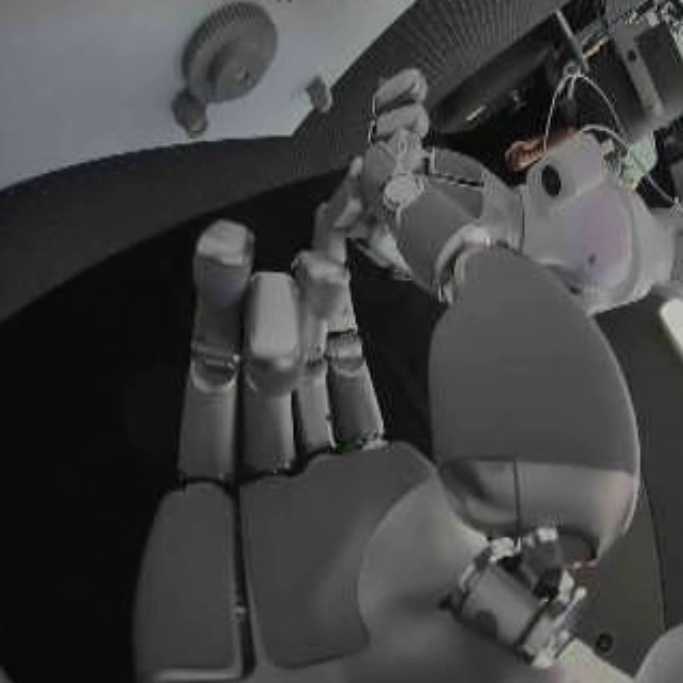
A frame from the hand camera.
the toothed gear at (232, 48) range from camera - 119 mm
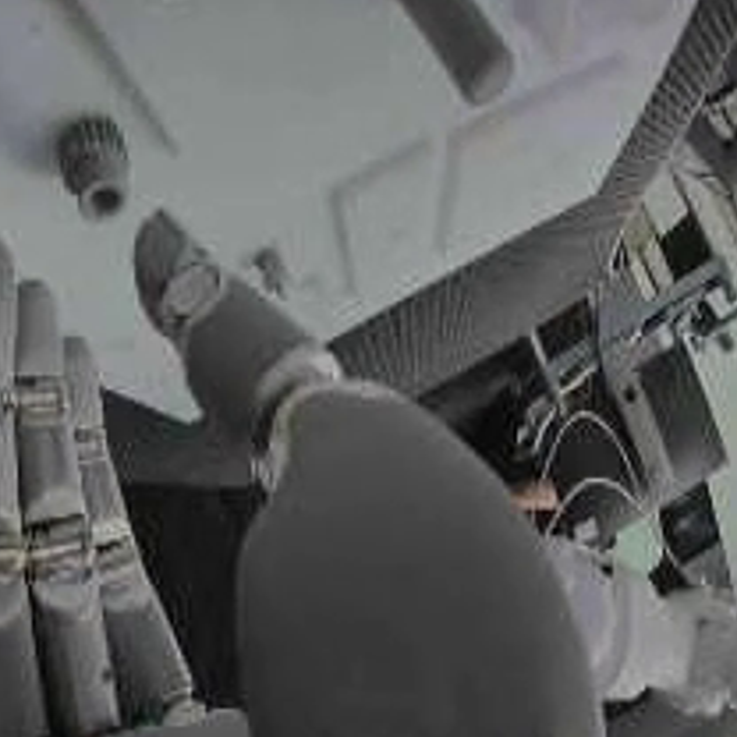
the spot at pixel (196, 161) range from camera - 163 mm
